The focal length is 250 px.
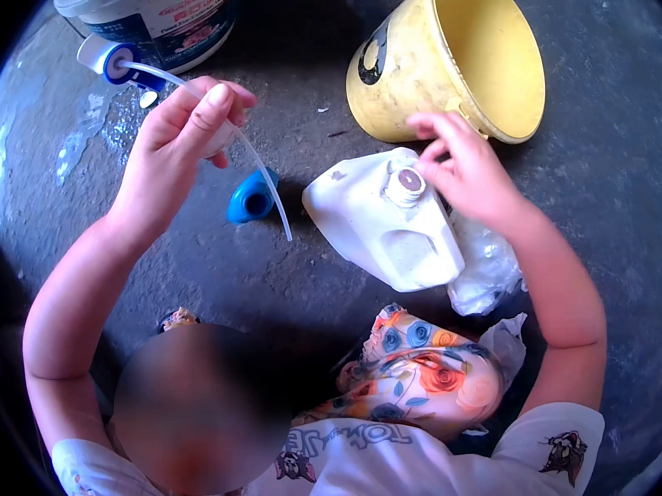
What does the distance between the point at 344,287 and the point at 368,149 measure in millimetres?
298

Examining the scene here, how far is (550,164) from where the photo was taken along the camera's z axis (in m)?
0.424

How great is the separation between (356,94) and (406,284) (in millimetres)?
348

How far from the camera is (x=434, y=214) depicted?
0.257 metres

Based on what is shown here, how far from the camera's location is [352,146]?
482 millimetres

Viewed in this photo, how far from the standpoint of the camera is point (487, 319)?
64.8cm

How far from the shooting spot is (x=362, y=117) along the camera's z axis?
44.1 cm

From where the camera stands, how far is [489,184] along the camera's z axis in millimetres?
169

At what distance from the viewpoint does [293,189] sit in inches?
18.91

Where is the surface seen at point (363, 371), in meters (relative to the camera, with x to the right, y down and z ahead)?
(0.059, 0.246, 0.459)

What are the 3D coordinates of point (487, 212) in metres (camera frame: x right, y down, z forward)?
(0.126, -0.028, 0.175)

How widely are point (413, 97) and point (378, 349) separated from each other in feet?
1.452

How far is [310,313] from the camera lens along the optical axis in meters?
0.524

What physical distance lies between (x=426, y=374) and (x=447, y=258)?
14.8 centimetres

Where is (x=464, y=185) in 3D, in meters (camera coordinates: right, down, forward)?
(0.107, -0.050, 0.179)

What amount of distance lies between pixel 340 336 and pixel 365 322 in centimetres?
6.6

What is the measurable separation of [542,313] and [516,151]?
0.533 m

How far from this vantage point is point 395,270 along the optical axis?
0.311 meters
